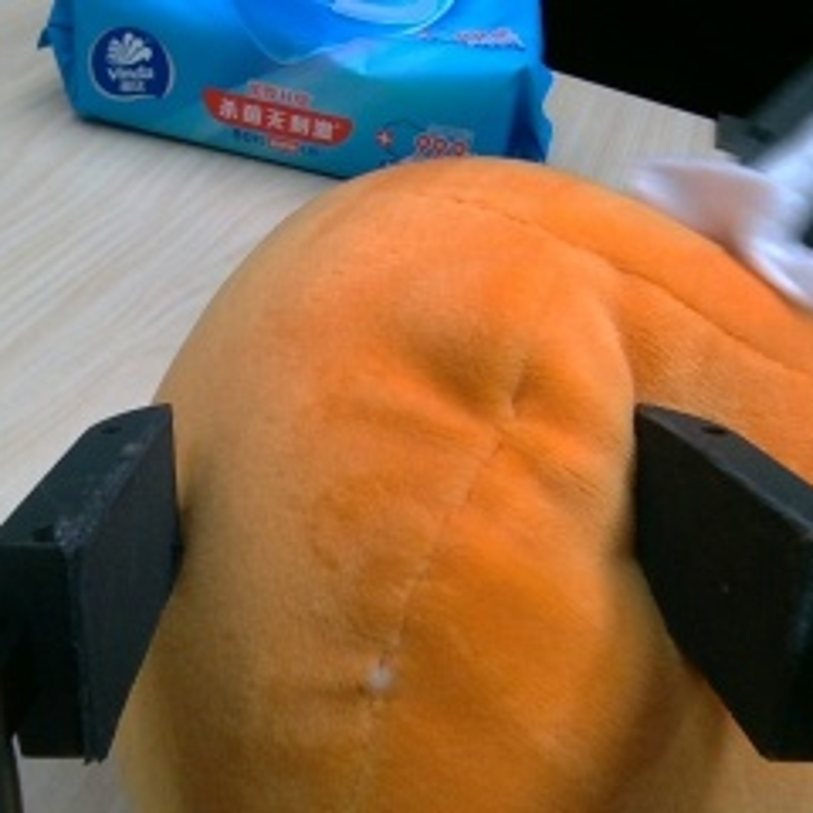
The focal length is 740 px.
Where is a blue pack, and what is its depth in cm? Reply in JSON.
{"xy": [343, 89], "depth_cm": 28.2}
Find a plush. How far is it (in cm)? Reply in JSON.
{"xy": [411, 658], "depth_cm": 8.0}
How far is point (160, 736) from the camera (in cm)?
9.1
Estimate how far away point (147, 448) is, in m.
0.085
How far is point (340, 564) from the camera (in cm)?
8.3
